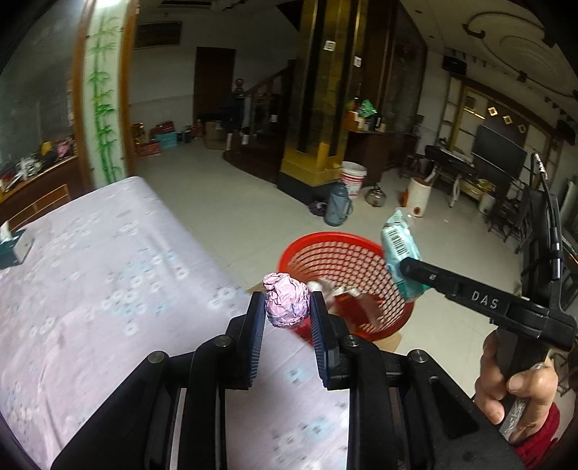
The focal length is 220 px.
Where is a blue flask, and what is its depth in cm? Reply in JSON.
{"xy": [338, 204], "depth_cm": 175.9}
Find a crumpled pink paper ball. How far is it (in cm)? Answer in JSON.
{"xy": [285, 304], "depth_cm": 11.3}
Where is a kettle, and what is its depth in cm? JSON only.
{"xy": [376, 195], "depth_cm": 227.4}
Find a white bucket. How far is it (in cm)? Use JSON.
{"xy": [354, 179], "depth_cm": 221.9}
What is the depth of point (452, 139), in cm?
335.6
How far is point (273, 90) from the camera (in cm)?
286.7
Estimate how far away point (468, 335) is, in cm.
106.5
